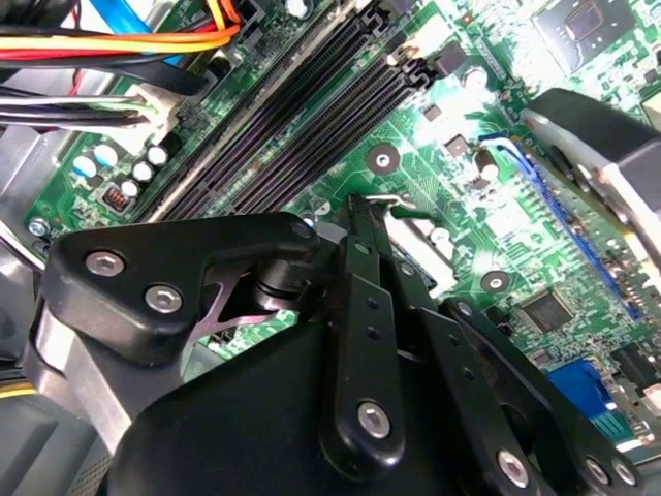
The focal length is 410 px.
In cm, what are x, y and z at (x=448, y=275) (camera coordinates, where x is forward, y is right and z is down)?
(16.9, 4.9, 1.2)

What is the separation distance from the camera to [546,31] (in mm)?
122

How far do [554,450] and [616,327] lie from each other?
0.435 ft

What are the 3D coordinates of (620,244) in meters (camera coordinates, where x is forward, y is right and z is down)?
(0.089, 0.064, 0.000)

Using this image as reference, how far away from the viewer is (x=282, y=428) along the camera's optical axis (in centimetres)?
6.2

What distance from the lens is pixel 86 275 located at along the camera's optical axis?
0.07m

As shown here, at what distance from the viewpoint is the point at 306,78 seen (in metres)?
0.13

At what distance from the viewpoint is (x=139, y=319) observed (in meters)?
0.07

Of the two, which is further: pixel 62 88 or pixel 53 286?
pixel 62 88

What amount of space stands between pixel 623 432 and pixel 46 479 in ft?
0.94

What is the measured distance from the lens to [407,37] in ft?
0.41

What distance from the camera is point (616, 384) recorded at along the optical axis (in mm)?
197

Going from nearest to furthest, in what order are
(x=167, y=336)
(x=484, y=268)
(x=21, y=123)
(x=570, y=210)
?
(x=167, y=336)
(x=21, y=123)
(x=570, y=210)
(x=484, y=268)

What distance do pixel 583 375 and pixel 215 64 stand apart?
20.6 cm

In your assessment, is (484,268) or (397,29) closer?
(397,29)

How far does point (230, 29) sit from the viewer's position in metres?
0.10

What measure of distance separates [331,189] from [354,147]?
0.02 metres

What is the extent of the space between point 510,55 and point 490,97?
0.01m

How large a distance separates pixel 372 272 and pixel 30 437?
22.7 centimetres

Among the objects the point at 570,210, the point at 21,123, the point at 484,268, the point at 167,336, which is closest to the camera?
the point at 167,336

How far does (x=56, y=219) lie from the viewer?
16.4 cm

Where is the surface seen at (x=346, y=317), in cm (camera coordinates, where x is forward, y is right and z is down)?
(8.4, 0.3, 1.5)

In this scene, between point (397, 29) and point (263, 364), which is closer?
point (263, 364)
